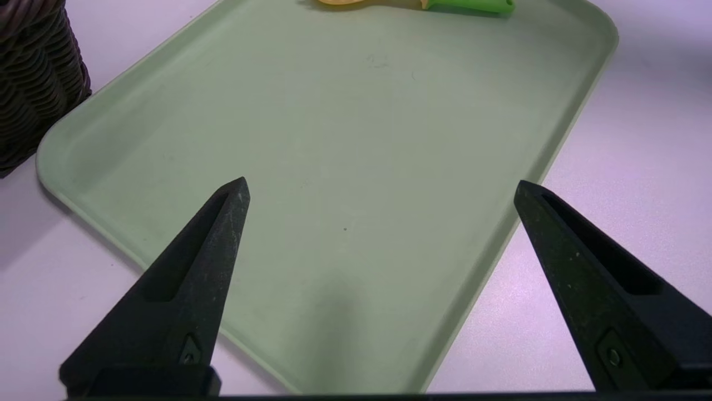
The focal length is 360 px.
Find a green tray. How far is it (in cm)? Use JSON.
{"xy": [381, 107], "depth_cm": 26.2}
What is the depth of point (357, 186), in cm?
23.7
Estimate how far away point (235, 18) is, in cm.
28.1
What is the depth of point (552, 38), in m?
0.304
